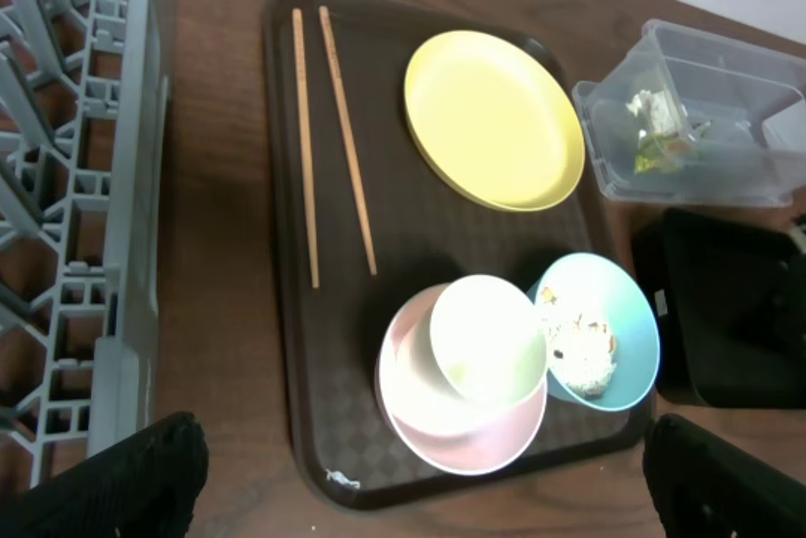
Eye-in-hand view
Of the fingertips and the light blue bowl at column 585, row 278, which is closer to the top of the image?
The light blue bowl at column 585, row 278 is closer to the top edge than the fingertips.
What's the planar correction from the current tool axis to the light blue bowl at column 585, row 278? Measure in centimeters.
The alignment correction needed for the light blue bowl at column 585, row 278 in the gripper's own frame is 13.8 cm to the right and 11.4 cm down.
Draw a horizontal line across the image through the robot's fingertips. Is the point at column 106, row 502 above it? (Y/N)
N.
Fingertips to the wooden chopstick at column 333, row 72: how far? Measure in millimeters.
363 mm in a straight line.
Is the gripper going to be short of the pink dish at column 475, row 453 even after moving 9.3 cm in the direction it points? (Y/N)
Y
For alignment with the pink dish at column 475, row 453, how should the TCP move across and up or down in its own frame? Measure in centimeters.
Aligning the claw with the pink dish at column 475, row 453 in the end effector's frame takes 3.4 cm to the right and 16.6 cm down.
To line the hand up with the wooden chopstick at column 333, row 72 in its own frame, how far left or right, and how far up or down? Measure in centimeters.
It's 7.2 cm to the left and 4.4 cm up.
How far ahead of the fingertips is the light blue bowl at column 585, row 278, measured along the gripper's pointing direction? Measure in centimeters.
29.3 cm forward.
